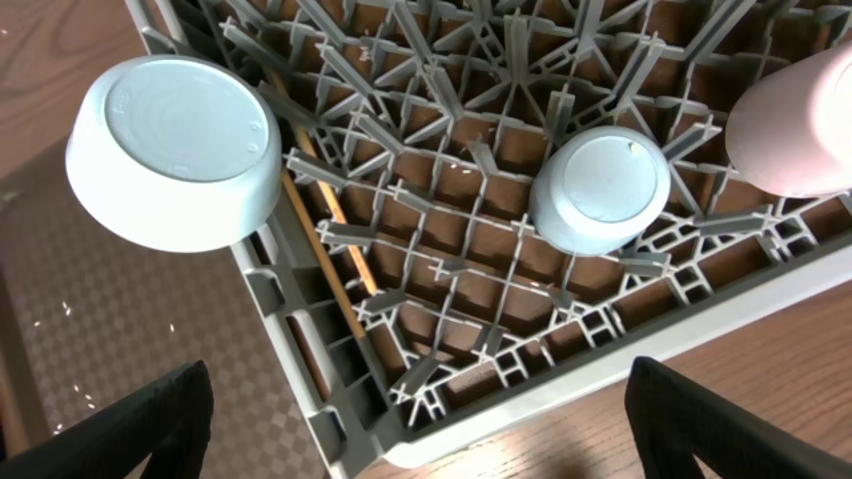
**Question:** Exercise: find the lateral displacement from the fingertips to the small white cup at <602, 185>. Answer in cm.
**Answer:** right 8.8cm

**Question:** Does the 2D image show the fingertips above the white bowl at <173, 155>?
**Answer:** no

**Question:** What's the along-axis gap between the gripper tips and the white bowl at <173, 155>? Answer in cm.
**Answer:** 14.9cm

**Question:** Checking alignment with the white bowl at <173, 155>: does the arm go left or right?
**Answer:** left

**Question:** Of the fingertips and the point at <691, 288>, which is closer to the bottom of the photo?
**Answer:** the fingertips

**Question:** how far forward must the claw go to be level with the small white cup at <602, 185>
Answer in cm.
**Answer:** 13.3cm

